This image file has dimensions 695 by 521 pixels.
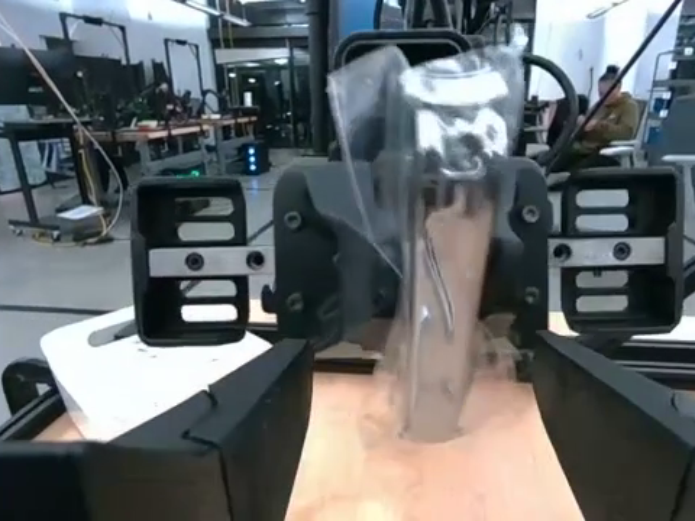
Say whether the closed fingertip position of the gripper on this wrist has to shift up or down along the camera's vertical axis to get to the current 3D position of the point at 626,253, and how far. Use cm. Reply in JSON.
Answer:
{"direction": "up", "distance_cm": 2.2}

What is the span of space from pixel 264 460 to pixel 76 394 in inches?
15.17

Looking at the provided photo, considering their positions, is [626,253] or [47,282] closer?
[626,253]

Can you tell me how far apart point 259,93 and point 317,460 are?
5.61 m

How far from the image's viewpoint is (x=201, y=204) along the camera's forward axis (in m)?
0.17

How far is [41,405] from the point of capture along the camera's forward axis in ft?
1.48

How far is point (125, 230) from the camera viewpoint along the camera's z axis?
4145 millimetres

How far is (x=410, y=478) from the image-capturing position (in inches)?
14.31

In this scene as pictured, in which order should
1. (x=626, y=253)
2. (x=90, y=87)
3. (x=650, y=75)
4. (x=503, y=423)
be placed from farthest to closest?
(x=650, y=75)
(x=90, y=87)
(x=503, y=423)
(x=626, y=253)

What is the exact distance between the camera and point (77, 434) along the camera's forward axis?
43.3cm

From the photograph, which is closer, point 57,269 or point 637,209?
point 637,209

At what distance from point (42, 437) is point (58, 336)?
90 millimetres

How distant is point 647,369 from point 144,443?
530mm

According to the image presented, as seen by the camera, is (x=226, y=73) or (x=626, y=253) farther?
(x=226, y=73)

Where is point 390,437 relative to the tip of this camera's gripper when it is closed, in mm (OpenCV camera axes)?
(21, 136, 302)

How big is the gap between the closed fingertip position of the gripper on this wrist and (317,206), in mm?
53

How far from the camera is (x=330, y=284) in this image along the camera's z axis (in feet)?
0.47

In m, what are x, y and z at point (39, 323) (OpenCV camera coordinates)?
(-1.645, 0.338, 2.602)

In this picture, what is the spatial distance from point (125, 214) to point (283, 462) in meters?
4.68

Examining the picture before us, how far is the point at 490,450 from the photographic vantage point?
388mm

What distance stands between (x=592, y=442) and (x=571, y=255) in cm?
8.9

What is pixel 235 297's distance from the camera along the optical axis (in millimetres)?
169

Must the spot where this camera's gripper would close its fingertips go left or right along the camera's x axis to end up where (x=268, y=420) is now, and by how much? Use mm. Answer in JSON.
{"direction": "left", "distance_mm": 30}

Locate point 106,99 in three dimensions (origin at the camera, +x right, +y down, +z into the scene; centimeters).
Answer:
(-205.9, -138.4, 414.5)

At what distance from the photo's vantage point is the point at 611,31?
4.53 meters

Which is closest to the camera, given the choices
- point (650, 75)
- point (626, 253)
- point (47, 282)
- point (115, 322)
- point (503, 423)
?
point (626, 253)

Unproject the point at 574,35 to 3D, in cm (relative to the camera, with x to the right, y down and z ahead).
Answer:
(229.3, -227.9, 459.2)
